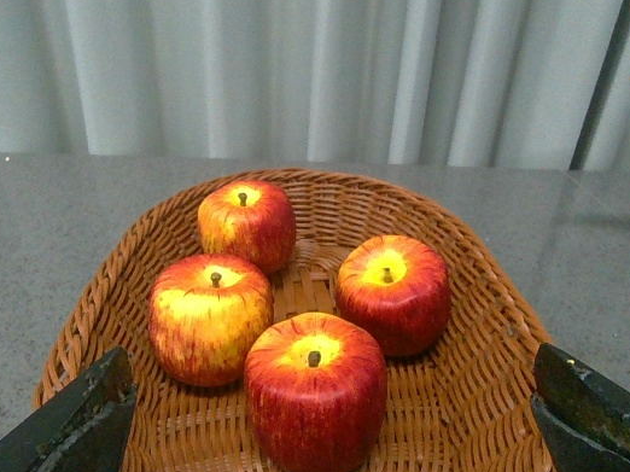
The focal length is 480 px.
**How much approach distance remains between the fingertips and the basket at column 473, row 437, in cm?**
7.7 cm

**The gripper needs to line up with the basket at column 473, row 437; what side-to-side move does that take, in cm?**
8.4 cm to the right

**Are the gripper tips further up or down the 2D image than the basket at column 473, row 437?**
up

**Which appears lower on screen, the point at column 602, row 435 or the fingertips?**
the point at column 602, row 435

